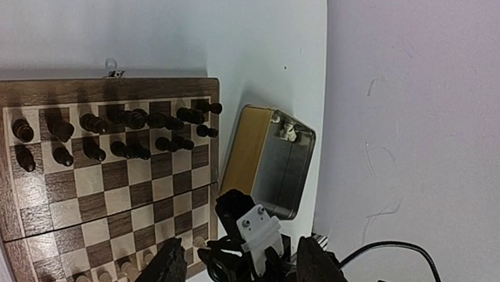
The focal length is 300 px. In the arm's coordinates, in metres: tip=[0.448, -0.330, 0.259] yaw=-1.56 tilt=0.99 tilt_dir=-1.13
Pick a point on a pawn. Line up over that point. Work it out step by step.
Pawn: at (61, 154)
Where the gripper would land: (42, 146)
Offset right in the picture ≈ 0.014 m
Offset up in the picture ≈ -0.008 m
Picture right, in the arm's axes = (cos(yaw), sin(yaw)) = (cos(-1.56), sin(-1.56)) = (0.011, -1.000)
Picture up, in the arm's axes = (-sin(yaw), cos(yaw)) = (1.000, 0.011)
Move = offset right * picture right + offset up * picture up = 0.014 * (0.011, -1.000) + (-0.008) * (1.000, 0.011) = (-0.008, -0.014) m
Goal = tip + move = (0.448, -0.330) + (-0.008, -0.014) = (0.440, -0.344) m
Distance to move = sqrt((-0.008)^2 + (-0.014)^2) = 0.016 m
Lined up before moving (within 0.02 m)? 0.016 < 0.02, so yes
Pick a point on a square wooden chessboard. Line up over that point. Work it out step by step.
Square wooden chessboard: at (88, 217)
Where the gripper would land: (42, 146)
Offset right in the picture ≈ 0.036 m
Offset up in the picture ≈ -0.082 m
Picture right, in the arm's axes = (cos(yaw), sin(yaw)) = (cos(-1.56), sin(-1.56)) = (0.011, -1.000)
Picture up, in the arm's axes = (-sin(yaw), cos(yaw)) = (1.000, 0.011)
Move = offset right * picture right + offset up * picture up = 0.036 * (0.011, -1.000) + (-0.082) * (1.000, 0.011) = (-0.082, -0.037) m
Goal = tip + move = (0.448, -0.330) + (-0.082, -0.037) = (0.366, -0.367) m
Distance to move = sqrt((-0.082)^2 + (-0.037)^2) = 0.090 m
Lined up before moving (within 0.02 m)? 0.090 >= 0.02, so no
